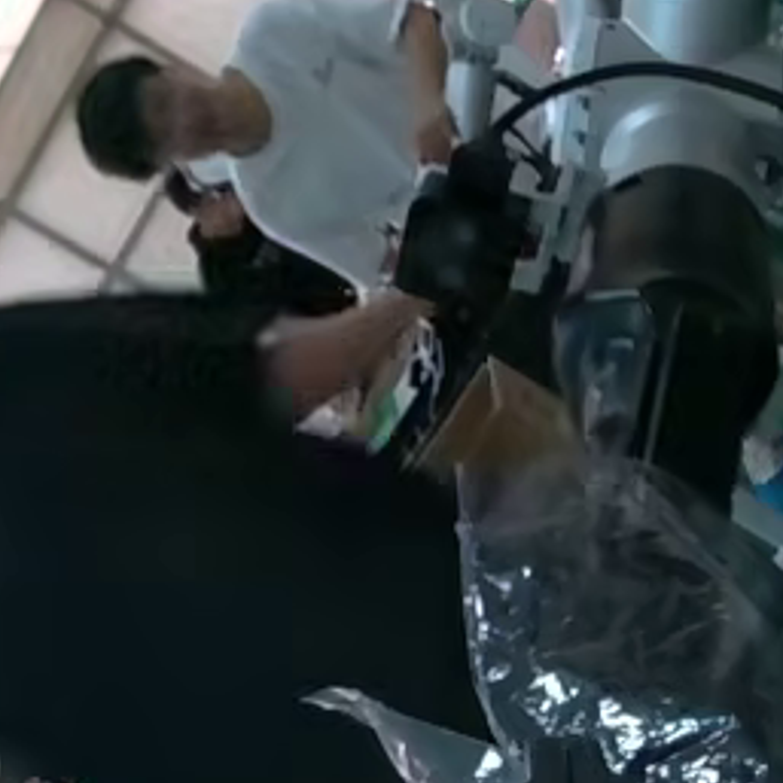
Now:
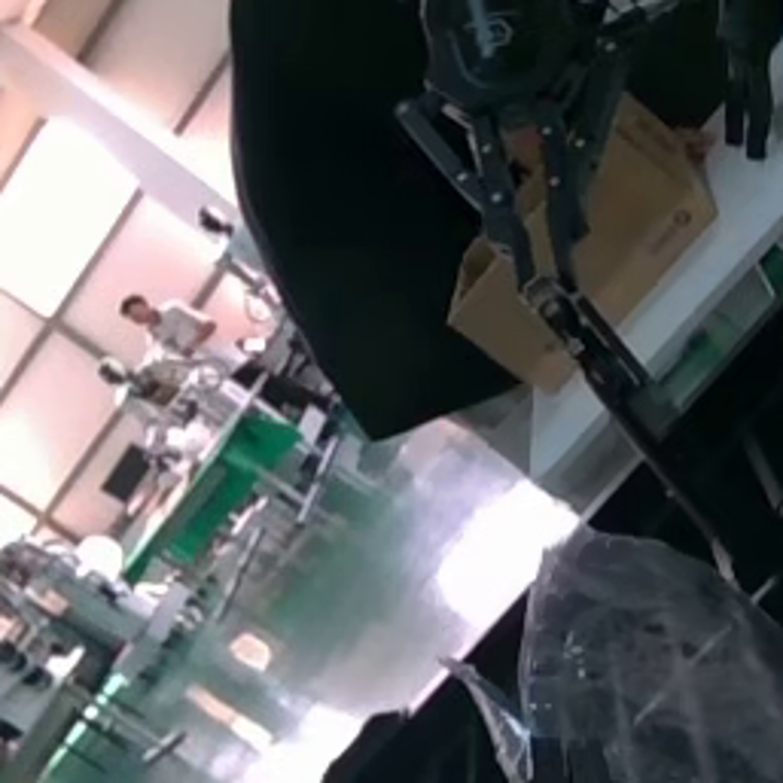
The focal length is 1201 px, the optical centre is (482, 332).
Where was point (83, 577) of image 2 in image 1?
out of view
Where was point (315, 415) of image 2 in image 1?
hidden
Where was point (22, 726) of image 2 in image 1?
out of view
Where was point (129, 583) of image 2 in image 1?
out of view
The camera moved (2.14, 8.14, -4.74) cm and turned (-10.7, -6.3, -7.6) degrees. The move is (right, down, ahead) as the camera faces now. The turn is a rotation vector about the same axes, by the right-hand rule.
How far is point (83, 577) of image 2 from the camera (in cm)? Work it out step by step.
In image 1: out of view, so can't triangulate
Estimated depth ≈ 726.9 cm
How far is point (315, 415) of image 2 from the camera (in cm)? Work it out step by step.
In image 1: hidden, so can't triangulate
Estimated depth ≈ 746.2 cm
